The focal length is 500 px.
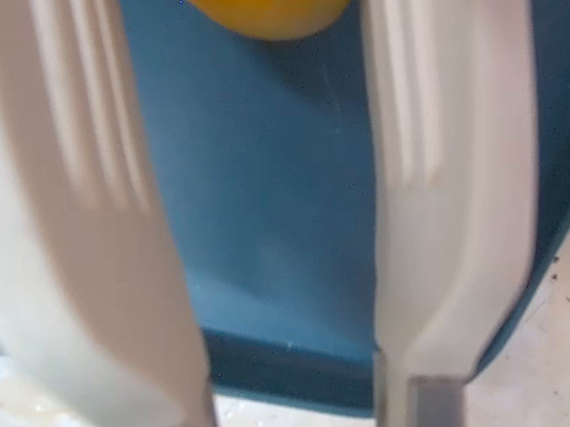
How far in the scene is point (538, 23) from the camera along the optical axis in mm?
109

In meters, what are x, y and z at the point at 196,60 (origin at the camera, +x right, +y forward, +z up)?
(-0.018, 0.106, 0.029)

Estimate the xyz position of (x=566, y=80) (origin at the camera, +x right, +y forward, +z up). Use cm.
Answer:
(6.6, 11.4, 2.9)

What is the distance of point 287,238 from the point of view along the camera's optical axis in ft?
0.401

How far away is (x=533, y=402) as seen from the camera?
0.511 feet

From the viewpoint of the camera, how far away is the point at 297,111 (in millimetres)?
111

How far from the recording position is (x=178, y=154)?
0.113 meters

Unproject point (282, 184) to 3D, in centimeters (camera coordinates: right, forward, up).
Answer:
(0.0, 11.7, 0.6)

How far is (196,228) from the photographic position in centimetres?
12.0

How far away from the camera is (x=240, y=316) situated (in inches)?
5.10

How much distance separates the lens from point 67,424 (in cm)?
14.3

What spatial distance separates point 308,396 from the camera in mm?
129
